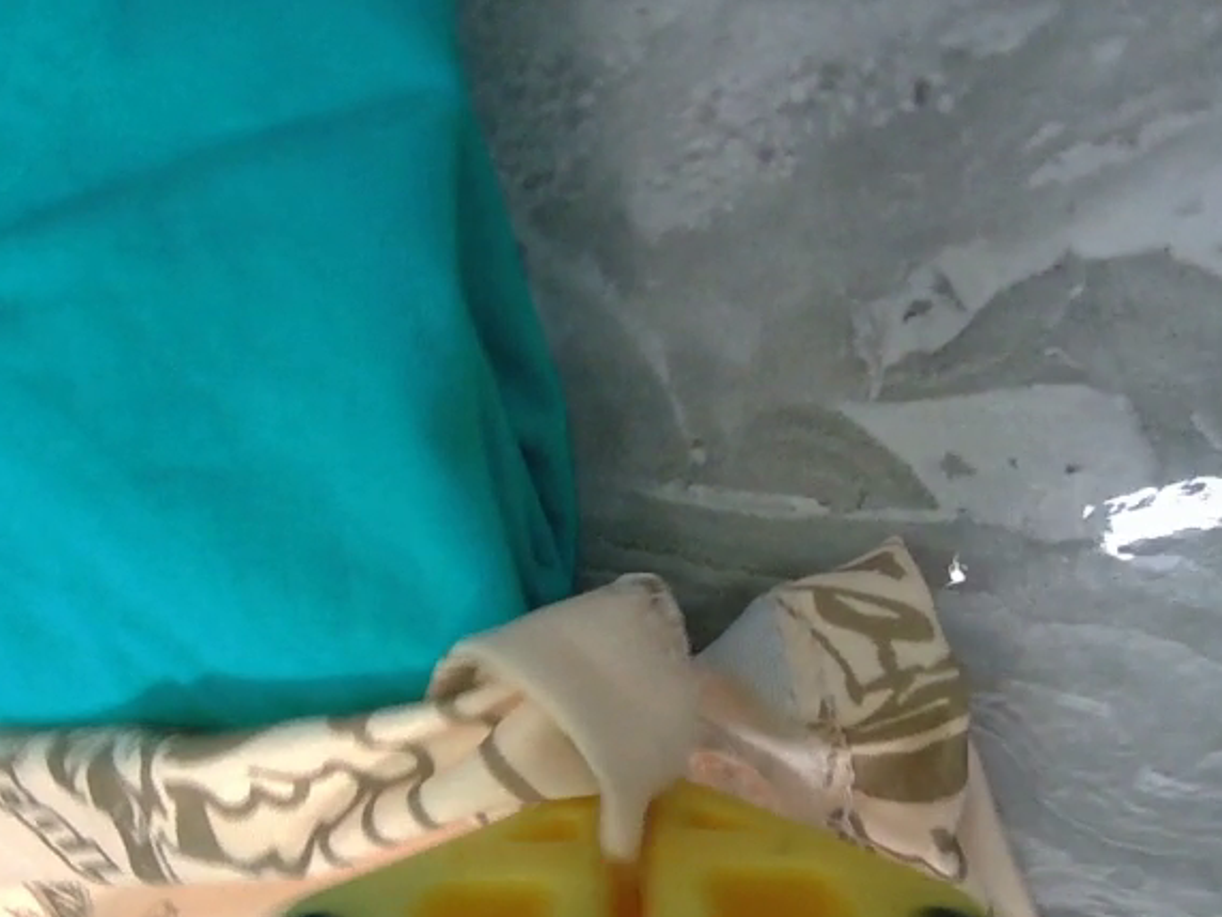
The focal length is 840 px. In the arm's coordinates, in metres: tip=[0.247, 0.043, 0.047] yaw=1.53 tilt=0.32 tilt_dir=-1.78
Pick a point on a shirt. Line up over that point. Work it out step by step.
Shirt: at (618, 708)
Spot straight below the gripper: (702, 654)
Error right in the image ≈ -0.001 m
Error up in the image ≈ 0.017 m (measured in the arm's xy plane; from this camera angle, the point appears below the landing spot)
Image right, in the arm's axes = (cos(yaw), sin(yaw)) = (cos(1.53), sin(1.53)) = (0.041, 0.999)
Image up, in the arm's axes = (-sin(yaw), cos(yaw)) = (-0.999, 0.041)
Move = error right × image right + error up × image up = -0.001 × (0.041, 0.999) + 0.017 × (-0.999, 0.041) = (-0.017, 0.000) m
Goal = tip + move = (0.247, 0.043) + (-0.017, 0.000) = (0.230, 0.043) m
Length of the move = √((-0.017)² + 0.000²) = 0.017 m
Lined up before the move (within 0.02 m)? 0.017 < 0.02, so yes
